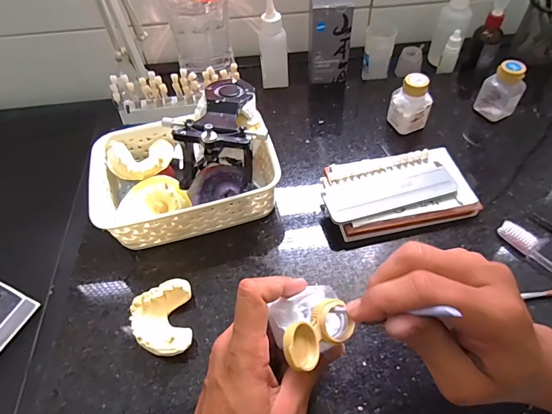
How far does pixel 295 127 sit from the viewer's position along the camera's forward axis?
0.52 meters

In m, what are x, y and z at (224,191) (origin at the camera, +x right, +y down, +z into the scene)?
(-0.056, -0.018, 0.423)

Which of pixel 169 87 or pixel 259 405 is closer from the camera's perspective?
pixel 259 405

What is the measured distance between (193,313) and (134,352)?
62mm

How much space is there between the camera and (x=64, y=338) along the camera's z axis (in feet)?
1.22

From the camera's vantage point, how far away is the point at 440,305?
0.20 m

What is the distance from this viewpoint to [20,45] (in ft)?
2.48

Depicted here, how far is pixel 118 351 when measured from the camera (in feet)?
1.18

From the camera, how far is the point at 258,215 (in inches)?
16.89

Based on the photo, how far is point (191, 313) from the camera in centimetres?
38.0

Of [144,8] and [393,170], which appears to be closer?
[393,170]

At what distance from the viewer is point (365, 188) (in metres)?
0.42

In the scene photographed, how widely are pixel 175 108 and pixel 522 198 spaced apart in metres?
0.44

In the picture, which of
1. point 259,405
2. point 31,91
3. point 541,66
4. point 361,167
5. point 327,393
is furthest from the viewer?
point 31,91

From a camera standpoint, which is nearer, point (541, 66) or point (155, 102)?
point (155, 102)

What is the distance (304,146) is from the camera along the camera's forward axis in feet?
1.65

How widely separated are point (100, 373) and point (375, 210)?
0.31 meters

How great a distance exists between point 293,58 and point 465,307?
517 millimetres

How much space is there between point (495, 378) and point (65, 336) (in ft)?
1.19

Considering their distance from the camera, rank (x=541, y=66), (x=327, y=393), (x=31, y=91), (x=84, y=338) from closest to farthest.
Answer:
1. (x=327, y=393)
2. (x=84, y=338)
3. (x=541, y=66)
4. (x=31, y=91)

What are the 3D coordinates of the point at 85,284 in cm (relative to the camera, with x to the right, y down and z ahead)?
(-19.7, 8.0, 40.2)

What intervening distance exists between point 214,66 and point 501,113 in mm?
406

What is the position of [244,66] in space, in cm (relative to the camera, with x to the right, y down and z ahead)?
(-5.4, -24.6, 65.5)
